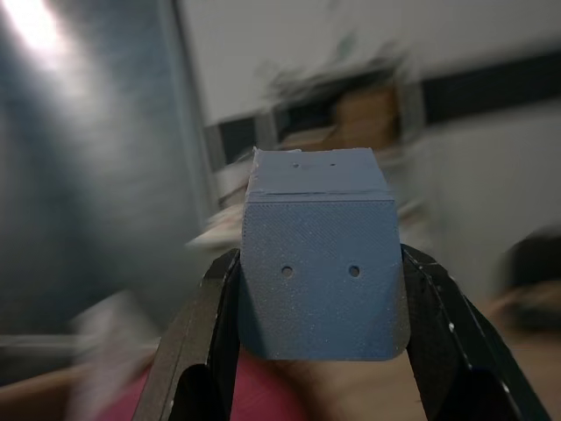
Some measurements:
In camera coordinates, the pale blue block at 319,264 has a depth of 10 centimeters.
In camera coordinates, point 351,201 has a depth of 10 centimeters.
In camera coordinates, point 396,230 has a depth of 10 centimeters.
In camera coordinates, point 420,374 has a depth of 8 centimeters.
In camera coordinates, point 259,213 has a depth of 10 centimeters.
In camera coordinates, point 175,324 has a depth of 7 centimeters.
